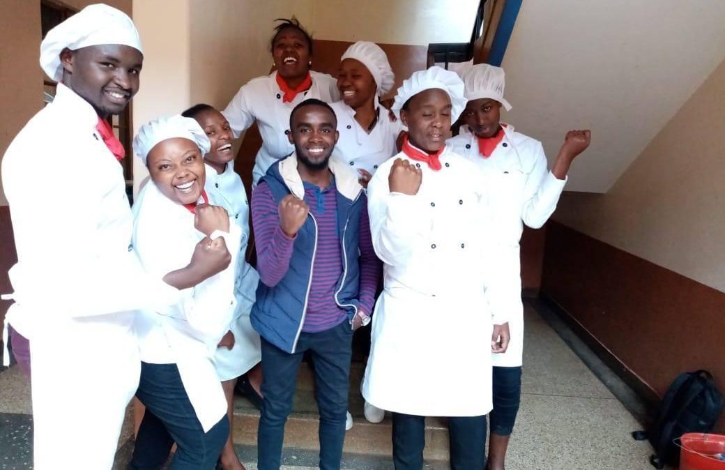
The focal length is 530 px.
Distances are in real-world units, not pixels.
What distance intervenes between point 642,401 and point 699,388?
70 cm

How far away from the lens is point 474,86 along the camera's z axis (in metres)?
2.17

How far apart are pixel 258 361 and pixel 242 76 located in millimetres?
1830

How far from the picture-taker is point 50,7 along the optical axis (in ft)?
12.8

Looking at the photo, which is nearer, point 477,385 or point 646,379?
point 477,385

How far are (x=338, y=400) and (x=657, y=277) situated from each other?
2.36m

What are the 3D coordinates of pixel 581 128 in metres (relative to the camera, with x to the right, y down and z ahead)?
(1.33, -0.64, 3.19)

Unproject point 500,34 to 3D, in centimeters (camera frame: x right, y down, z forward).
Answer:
(68, -99, 260)

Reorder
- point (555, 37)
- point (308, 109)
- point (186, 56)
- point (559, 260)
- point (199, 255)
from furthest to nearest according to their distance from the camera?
point (559, 260), point (555, 37), point (186, 56), point (308, 109), point (199, 255)

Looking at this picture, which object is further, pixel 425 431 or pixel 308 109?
pixel 425 431

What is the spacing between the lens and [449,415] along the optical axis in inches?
74.9

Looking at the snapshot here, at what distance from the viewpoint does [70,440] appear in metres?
1.30

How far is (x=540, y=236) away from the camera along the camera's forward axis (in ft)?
17.1

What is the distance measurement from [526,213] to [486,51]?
1.17 meters

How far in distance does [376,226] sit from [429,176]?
0.89 ft

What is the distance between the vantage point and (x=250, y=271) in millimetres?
2197

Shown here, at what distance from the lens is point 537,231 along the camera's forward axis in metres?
5.18

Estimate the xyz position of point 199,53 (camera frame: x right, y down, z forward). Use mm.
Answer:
(-731, -812, 2352)

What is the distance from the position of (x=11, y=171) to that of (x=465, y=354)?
1.47 metres

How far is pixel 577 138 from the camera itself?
2.05 m

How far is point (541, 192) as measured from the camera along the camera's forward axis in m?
2.13

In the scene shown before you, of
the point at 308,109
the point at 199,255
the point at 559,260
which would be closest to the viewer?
the point at 199,255

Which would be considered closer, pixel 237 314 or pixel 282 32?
pixel 237 314
